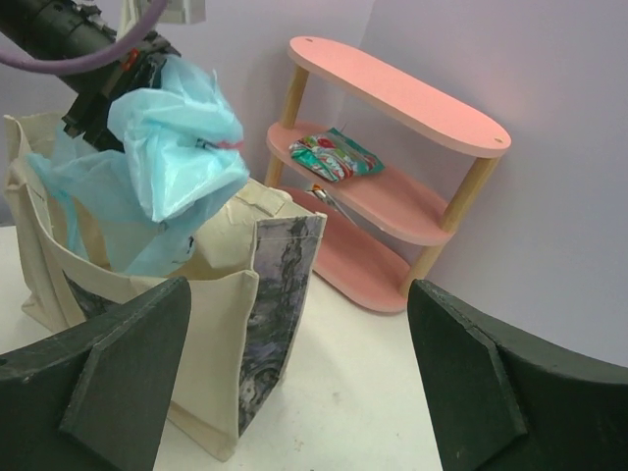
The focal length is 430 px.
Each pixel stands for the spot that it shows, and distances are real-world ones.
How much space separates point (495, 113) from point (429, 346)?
66.7 centimetres

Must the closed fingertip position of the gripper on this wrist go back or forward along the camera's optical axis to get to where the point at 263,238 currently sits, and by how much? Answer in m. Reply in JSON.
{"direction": "forward", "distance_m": 0.277}

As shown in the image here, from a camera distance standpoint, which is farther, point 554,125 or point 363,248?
point 363,248

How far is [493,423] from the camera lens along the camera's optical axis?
85 mm

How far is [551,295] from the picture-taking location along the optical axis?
0.661 meters

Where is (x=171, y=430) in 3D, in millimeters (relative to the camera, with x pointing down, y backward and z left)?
(244, -528, 179)

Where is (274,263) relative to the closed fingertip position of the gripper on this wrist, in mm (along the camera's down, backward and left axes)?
(11, -301, 37)

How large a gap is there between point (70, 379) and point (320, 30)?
86.0 centimetres

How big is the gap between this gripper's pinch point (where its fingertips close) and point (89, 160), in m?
0.282

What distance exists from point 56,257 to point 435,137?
0.472 metres

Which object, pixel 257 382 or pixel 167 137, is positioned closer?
pixel 167 137

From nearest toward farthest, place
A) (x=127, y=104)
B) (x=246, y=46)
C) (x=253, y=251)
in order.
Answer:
1. (x=127, y=104)
2. (x=253, y=251)
3. (x=246, y=46)

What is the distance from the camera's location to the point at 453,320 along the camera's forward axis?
0.106 metres

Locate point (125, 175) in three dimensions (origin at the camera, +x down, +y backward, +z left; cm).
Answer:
(-4.8, -33.7, 15.1)

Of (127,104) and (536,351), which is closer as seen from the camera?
(536,351)

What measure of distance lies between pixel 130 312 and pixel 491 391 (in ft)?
0.278

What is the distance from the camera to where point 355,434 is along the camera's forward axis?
1.961 ft

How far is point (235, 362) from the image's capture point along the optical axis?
416mm

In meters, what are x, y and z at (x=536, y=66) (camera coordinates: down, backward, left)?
(-0.252, -0.633, -0.330)

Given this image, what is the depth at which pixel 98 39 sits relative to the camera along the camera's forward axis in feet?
1.076

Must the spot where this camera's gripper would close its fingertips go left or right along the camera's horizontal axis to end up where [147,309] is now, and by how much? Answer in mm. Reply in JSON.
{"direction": "left", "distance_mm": 37}

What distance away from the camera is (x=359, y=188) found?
732mm

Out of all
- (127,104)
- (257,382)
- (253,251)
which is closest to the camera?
(127,104)

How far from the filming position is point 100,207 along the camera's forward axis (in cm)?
36.2

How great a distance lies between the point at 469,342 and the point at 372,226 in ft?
2.833

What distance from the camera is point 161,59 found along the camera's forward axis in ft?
1.075
